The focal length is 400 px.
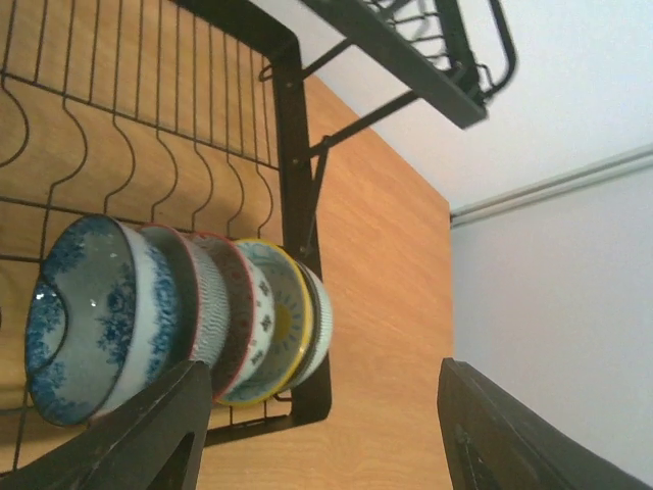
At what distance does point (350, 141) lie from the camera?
1.959 feet

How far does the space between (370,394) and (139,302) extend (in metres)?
0.351

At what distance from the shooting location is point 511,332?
0.664m

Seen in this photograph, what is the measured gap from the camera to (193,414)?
0.084 m

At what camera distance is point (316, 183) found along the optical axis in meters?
0.382

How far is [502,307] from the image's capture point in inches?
27.27

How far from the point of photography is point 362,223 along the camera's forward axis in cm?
56.3

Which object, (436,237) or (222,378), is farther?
(436,237)

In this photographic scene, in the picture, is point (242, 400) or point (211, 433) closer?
point (242, 400)

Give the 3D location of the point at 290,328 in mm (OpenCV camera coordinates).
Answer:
(-23, 59, 274)

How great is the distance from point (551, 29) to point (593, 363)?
17.85 inches

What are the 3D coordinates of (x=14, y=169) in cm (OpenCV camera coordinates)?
(-21.5, -5.0, 27.6)

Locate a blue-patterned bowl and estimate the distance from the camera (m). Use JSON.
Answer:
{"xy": [90, 317], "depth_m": 0.260}

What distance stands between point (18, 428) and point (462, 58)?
14.71 inches

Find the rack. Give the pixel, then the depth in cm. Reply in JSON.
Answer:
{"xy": [288, 143], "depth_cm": 43.2}

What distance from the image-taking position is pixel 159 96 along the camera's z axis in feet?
1.187

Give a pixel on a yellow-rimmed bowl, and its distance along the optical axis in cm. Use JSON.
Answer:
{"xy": [278, 317], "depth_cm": 27.9}

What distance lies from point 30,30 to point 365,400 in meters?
0.476

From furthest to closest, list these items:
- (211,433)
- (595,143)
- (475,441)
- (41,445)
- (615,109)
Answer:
1. (595,143)
2. (615,109)
3. (211,433)
4. (41,445)
5. (475,441)

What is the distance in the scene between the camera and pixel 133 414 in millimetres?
65
